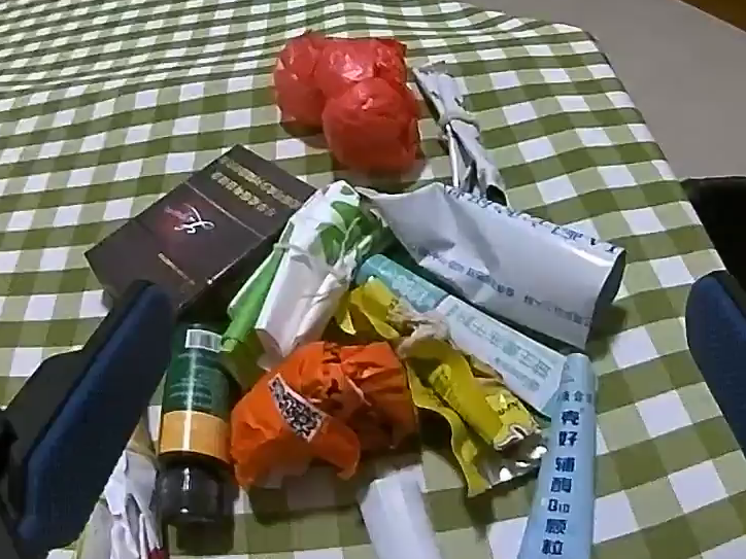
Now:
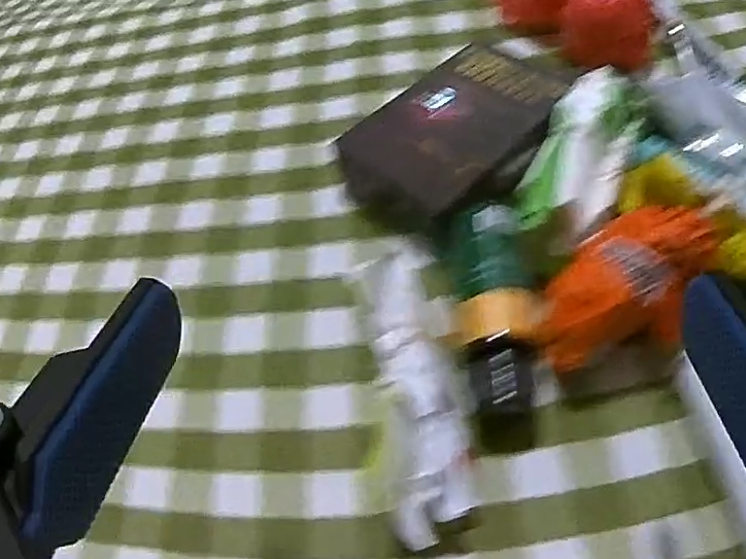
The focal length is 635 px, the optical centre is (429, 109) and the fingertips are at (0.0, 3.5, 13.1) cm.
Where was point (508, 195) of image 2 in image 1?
[223, 312]
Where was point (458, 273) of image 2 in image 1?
[166, 386]
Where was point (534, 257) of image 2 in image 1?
[237, 376]
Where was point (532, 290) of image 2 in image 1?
[217, 413]
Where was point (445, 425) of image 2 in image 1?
[135, 525]
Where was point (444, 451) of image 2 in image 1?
[132, 547]
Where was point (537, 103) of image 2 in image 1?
[275, 215]
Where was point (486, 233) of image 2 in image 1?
[190, 352]
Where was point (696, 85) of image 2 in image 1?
[437, 197]
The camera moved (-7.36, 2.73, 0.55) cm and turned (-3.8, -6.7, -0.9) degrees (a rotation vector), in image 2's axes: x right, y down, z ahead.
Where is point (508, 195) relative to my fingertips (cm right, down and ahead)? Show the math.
Same point in image 1: (223, 312)
Lens distortion: large, but it mostly cancels out here
With the camera's turn undone = (223, 312) rotated by (3.8, 6.7, 0.9) degrees = (303, 259)
Shift in x = 303 - 508 = -205 px
Pixels from centre = 303 - 429 = -126 px
Depth = (focal length * move right - pixels from centre * move ahead) / shift = (635 * (-7.36) - (-126) * 0.55) / (-205) = (-4673.6 - (-69.3)) / (-205) = -4604.3 / (-205) = 22.5 cm
Right of the camera = (x - centre x) * depth / focal length = (508 - 429) * 22.5 / 635 = 2.8 cm
Down from the camera = (y - centre y) * depth / focal length = (195 - 109) * 22.5 / 635 = 3.0 cm
From the fingertips = (right, down, depth) - fingertips = (2.8, 3.0, 22.5) - (0.0, 3.5, 13.1) = (2.8, -0.5, 9.4) cm
If I closed now, would that point be between the fingertips? no
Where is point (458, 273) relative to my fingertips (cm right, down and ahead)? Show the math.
Same point in image 1: (166, 386)
Lens distortion: too large to triangulate
Depth: about 18.9 cm
Right of the camera = (x - centre x) * depth / focal length = (458 - 429) * 18.9 / 635 = 0.9 cm
Down from the camera = (y - centre y) * depth / focal length = (273 - 109) * 18.9 / 635 = 4.9 cm
From the fingertips = (right, down, depth) - fingertips = (0.9, 4.9, 18.9) - (0.0, 3.5, 13.1) = (0.9, 1.4, 5.8) cm
If I closed now, would that point be between the fingertips? no
